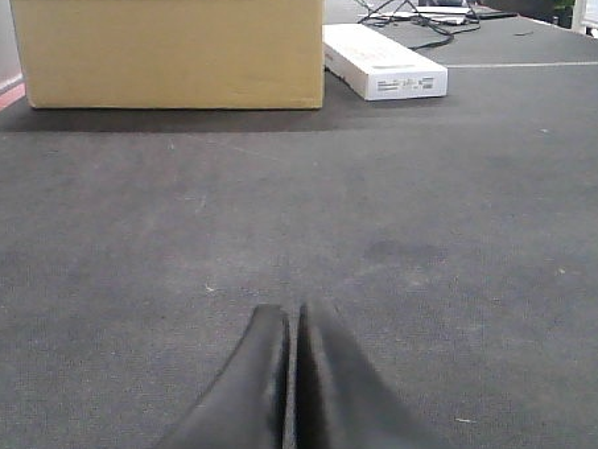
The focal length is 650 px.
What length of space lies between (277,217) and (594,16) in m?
1.451

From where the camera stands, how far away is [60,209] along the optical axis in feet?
2.117

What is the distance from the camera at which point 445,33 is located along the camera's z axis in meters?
1.719

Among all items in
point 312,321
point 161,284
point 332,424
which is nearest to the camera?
point 332,424

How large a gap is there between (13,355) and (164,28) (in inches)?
24.64

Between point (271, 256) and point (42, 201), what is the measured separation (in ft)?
0.880

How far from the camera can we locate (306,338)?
104 mm

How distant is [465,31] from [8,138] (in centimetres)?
129.8

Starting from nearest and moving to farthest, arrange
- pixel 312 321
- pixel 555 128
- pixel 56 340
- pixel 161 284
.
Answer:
pixel 312 321 < pixel 56 340 < pixel 161 284 < pixel 555 128

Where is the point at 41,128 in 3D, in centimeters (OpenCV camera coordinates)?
(-35.9, -13.4, 90.7)

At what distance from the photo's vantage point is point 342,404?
84 millimetres

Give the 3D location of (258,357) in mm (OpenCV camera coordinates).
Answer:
(-6, 19, 96)

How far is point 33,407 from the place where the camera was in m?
0.382

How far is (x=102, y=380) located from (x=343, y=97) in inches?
29.81

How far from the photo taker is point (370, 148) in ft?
2.680

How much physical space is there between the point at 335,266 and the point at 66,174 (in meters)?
0.366

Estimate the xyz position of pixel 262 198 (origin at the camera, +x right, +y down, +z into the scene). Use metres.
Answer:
(-0.037, -0.026, 0.668)

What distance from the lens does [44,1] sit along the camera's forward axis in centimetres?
91.4

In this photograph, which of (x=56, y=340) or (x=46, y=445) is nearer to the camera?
(x=46, y=445)

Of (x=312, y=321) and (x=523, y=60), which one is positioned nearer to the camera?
(x=312, y=321)

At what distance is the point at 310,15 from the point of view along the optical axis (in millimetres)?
930

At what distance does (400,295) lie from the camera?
489 mm
